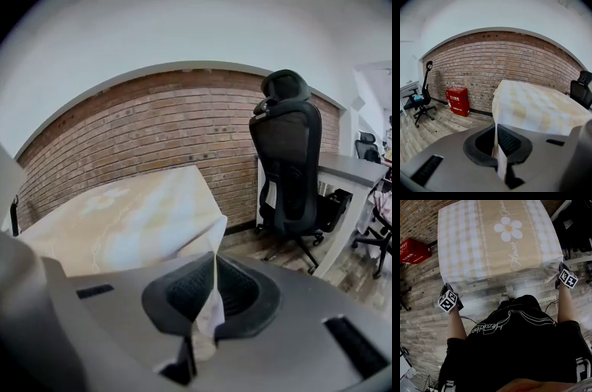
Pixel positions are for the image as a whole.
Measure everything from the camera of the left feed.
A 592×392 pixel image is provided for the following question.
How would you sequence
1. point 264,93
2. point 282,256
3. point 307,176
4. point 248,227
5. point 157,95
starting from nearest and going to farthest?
point 307,176 < point 264,93 < point 157,95 < point 282,256 < point 248,227

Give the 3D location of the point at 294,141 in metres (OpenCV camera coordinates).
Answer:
(0.390, -0.228, 0.343)

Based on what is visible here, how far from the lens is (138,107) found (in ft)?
2.258

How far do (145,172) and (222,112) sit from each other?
0.735 metres

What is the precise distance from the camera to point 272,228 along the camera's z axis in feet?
2.076

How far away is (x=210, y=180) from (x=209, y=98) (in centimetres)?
63.5

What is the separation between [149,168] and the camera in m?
0.854

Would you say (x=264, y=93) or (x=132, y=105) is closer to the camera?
(x=264, y=93)

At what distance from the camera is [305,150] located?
12.25 inches

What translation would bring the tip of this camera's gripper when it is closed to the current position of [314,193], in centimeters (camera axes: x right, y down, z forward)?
(52.8, -6.8, 26.5)

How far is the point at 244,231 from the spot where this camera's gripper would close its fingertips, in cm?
118.9

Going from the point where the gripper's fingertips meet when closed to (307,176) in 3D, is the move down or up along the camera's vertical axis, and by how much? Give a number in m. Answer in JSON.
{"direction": "up", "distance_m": 0.141}

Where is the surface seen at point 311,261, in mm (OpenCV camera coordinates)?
(917, 546, 581)

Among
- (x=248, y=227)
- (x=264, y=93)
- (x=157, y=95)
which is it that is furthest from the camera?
(x=248, y=227)

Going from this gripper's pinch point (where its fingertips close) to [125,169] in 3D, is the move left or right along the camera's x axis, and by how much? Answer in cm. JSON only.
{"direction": "left", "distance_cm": 55.8}

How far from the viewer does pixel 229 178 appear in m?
0.931

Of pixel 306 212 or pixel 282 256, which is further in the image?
pixel 282 256

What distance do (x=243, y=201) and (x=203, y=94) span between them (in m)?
0.946

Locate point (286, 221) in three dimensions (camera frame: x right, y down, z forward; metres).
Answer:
(0.512, 0.150, 0.538)

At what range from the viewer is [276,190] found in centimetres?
55.5

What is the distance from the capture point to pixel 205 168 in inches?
34.95

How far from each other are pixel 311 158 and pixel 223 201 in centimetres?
75.4

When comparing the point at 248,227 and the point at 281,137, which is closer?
the point at 281,137

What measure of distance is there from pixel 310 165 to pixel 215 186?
690 millimetres

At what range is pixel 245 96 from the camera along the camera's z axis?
2.279 ft

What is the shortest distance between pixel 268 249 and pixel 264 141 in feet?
2.957

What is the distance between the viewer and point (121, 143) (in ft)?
2.517
